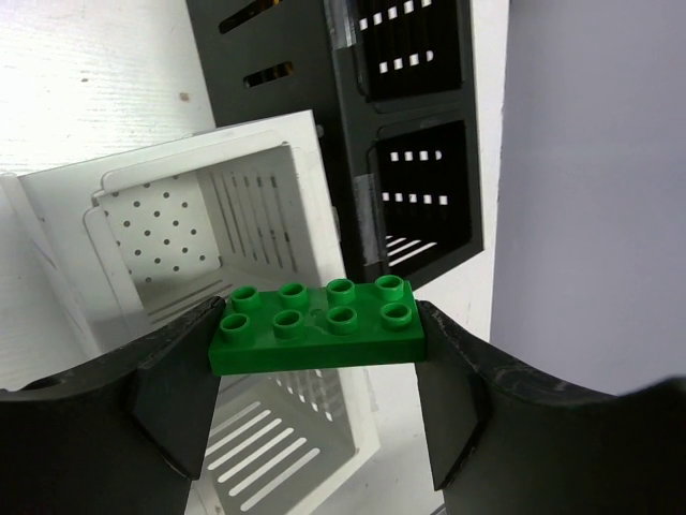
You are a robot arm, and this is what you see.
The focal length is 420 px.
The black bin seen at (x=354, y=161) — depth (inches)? 7.7 in.
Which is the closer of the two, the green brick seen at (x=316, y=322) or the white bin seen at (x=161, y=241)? The green brick.
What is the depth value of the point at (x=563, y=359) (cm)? 55.4 cm.
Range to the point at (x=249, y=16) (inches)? 8.5 in.
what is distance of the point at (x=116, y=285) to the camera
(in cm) 13.7 cm.
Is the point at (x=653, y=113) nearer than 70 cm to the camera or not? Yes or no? Yes.
